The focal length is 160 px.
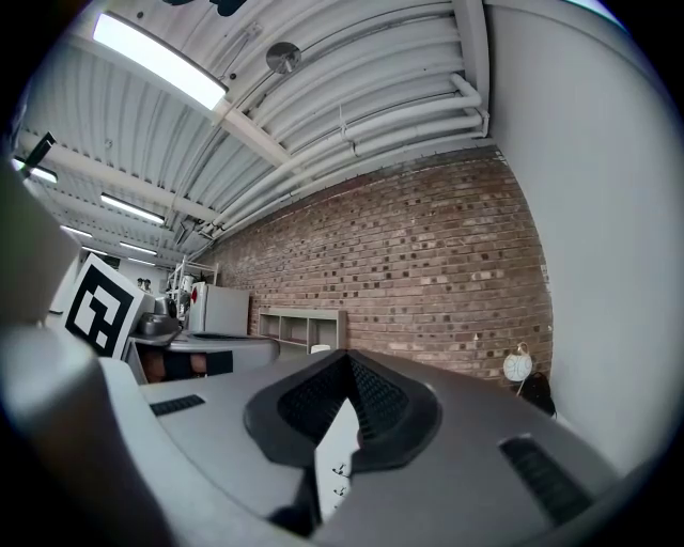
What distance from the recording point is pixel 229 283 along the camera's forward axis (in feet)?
7.36

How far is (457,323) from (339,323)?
74.6 centimetres

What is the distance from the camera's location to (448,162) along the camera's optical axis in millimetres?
1020

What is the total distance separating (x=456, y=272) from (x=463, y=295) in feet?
0.47

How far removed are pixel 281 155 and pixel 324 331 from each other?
1786 mm

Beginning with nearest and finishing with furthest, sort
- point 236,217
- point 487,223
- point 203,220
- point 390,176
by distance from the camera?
point 487,223 → point 390,176 → point 236,217 → point 203,220

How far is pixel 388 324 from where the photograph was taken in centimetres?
102.3

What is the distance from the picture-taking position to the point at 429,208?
1.04 metres

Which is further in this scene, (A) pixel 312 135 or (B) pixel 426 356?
(A) pixel 312 135

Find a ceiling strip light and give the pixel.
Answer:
(161,59)

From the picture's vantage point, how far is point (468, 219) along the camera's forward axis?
35.24 inches

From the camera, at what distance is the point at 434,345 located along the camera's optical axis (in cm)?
86.2

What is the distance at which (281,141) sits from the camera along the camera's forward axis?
1.37 metres

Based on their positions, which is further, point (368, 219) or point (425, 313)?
point (368, 219)

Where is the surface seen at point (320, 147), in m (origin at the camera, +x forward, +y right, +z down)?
(1.095, -0.197, -0.997)

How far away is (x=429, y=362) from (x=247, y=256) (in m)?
2.39

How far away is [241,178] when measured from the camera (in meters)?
1.78

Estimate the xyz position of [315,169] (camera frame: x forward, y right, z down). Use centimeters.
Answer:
(130.0, -26.1, -93.4)
